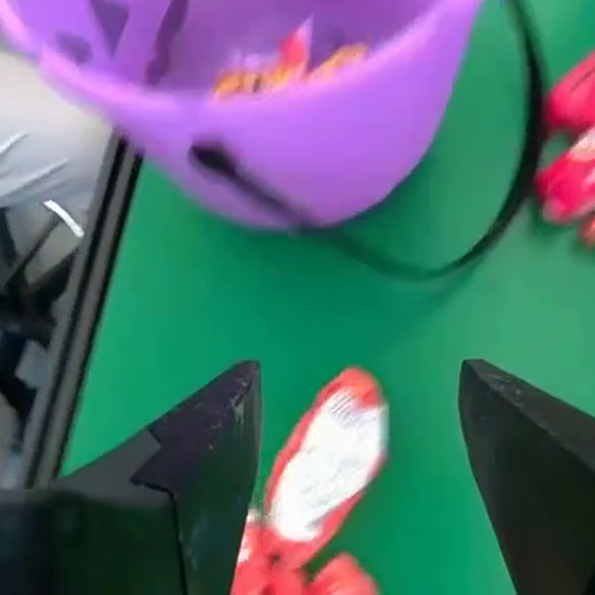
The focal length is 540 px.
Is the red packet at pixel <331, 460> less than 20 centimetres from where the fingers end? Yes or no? Yes
